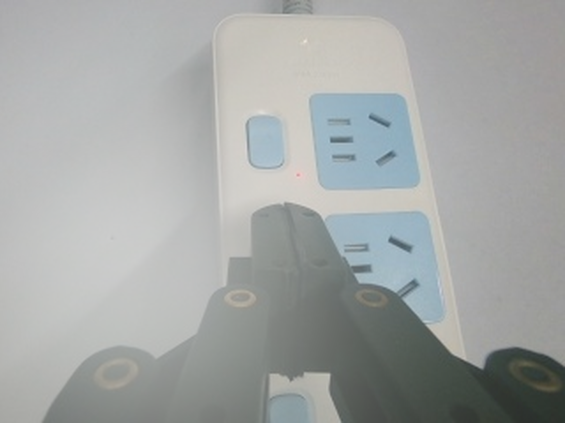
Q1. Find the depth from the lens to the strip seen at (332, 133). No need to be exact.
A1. About 13 centimetres from the camera.

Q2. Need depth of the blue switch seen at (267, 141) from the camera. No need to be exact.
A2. 13 centimetres from the camera.

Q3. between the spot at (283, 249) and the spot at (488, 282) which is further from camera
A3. The spot at (488, 282), by depth.

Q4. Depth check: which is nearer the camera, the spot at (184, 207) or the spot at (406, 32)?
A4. I'd say the spot at (184, 207).

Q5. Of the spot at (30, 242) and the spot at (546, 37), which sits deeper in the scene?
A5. The spot at (546, 37).

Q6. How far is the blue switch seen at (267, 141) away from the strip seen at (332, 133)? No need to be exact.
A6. They're about 2 centimetres apart.

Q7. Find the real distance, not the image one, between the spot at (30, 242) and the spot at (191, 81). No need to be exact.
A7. Around 9 centimetres.

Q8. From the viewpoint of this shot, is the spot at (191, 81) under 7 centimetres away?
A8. No.

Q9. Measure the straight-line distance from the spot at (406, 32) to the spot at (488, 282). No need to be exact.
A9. About 12 centimetres apart.

